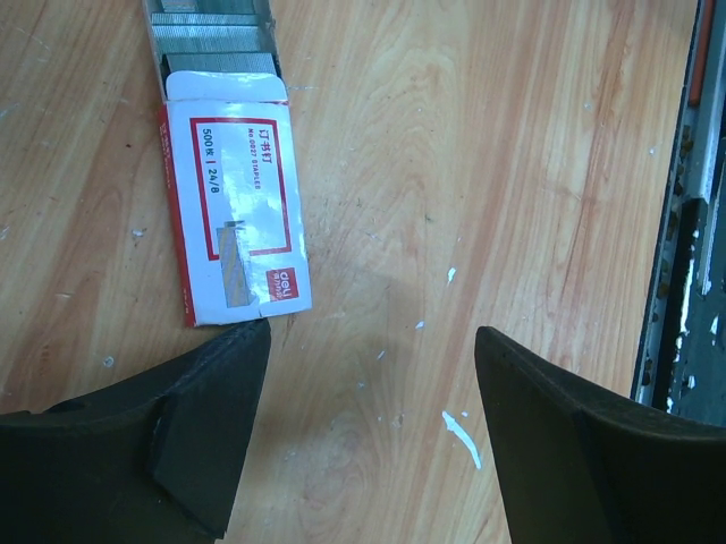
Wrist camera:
far object the spot at pixel (177, 346) vs the spot at pixel (416, 59): spot at pixel (416, 59)
far object the spot at pixel (62, 260) vs the spot at pixel (479, 526): spot at pixel (479, 526)
far object the spot at pixel (222, 178) vs the spot at pixel (446, 447): spot at pixel (446, 447)
depth to the spot at pixel (496, 275) (centimeters): 20
straight-line distance the spot at pixel (496, 275) to the spot at pixel (479, 526) (centimeters): 11
